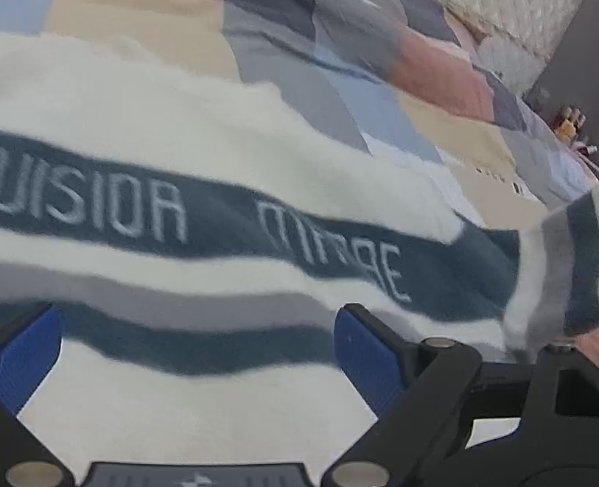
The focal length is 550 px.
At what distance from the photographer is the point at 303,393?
0.938ft

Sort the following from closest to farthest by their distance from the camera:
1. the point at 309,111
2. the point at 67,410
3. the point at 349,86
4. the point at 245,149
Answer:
the point at 67,410
the point at 245,149
the point at 309,111
the point at 349,86

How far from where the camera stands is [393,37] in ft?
3.017

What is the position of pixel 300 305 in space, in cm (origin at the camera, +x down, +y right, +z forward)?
(3.8, 0.1, 34.1)

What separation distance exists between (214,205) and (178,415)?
0.180 metres

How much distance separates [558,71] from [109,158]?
156.4cm

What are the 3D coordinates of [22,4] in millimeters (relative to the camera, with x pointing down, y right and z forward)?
(-281, -321, 550)

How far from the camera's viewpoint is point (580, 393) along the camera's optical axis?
8.7 cm

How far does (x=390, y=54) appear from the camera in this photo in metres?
0.920

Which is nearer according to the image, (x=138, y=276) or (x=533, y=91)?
(x=138, y=276)

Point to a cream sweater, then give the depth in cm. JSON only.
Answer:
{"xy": [125, 133], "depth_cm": 40.9}

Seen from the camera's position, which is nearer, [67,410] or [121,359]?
[67,410]

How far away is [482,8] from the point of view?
4.242 ft

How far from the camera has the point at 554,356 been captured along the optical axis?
9.6cm

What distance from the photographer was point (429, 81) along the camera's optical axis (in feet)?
3.143

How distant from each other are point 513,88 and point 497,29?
0.207 metres

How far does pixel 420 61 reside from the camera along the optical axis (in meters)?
0.947

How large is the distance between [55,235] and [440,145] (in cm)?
68.0
